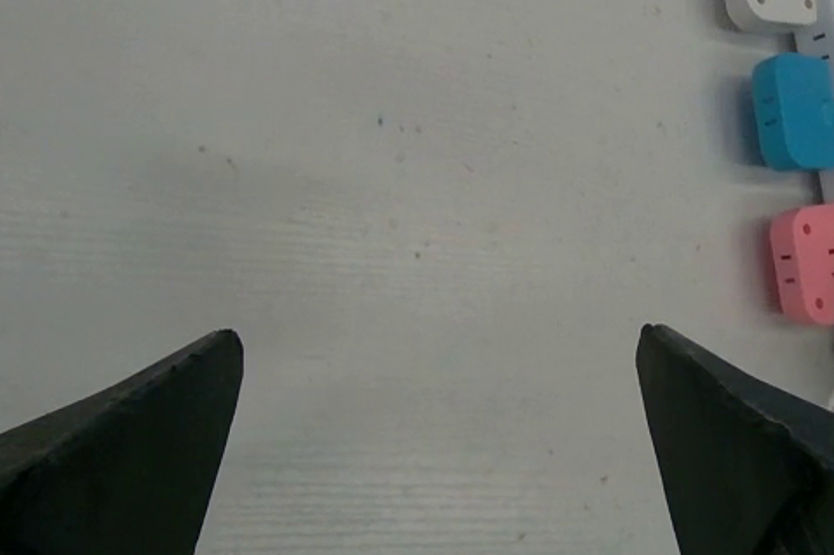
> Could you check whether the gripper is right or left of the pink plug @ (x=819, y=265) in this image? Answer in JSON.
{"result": "left"}
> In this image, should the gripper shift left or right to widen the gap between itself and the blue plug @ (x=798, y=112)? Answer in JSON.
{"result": "left"}
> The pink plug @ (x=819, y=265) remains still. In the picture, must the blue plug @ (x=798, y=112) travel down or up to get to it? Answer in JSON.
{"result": "down"}
